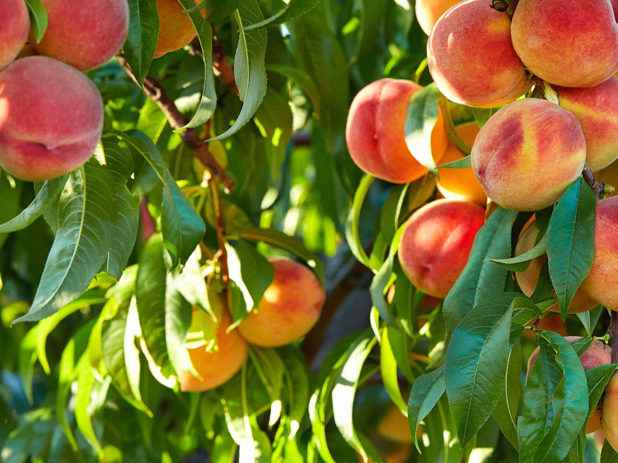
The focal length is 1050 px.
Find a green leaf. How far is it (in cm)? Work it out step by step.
Location: (76, 240)
Edge pixels: (43, 317), (101, 165)
Span in pixels = sqrt((101 - 43)^2 + (317 - 165)^2) = 163 px
True span: about 10.5 cm
Distance = focal length * true span / span in pixels = 1050 * 10.5 / 163 = 67.6 cm
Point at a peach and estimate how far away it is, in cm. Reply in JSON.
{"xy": [41, 118], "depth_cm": 56.9}
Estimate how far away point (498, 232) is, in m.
0.740
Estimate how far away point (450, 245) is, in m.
0.899
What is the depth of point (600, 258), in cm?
68.2
